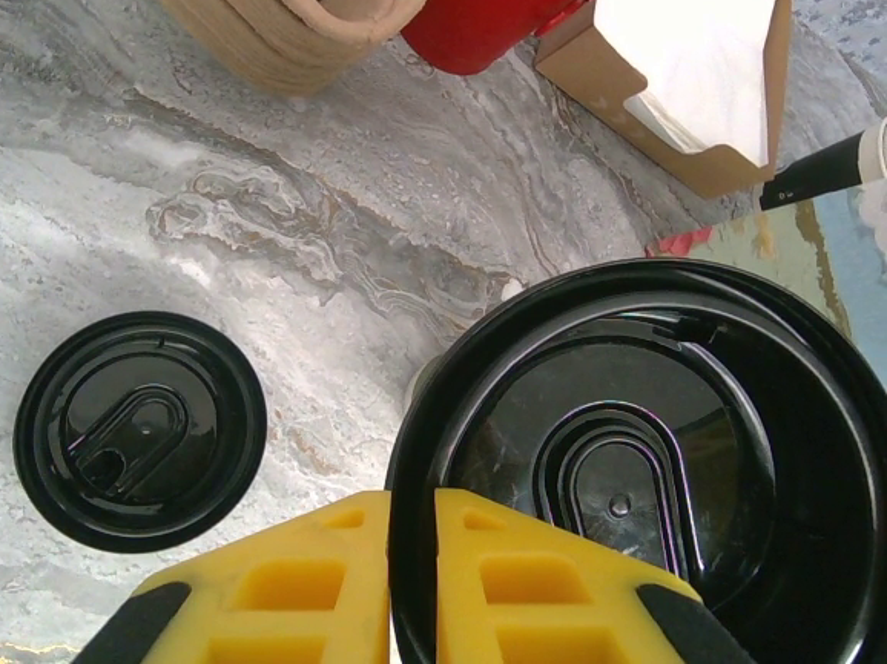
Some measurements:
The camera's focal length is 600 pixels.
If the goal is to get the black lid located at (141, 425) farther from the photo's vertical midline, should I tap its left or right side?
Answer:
Right.
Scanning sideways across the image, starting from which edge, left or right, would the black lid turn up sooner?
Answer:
Left.
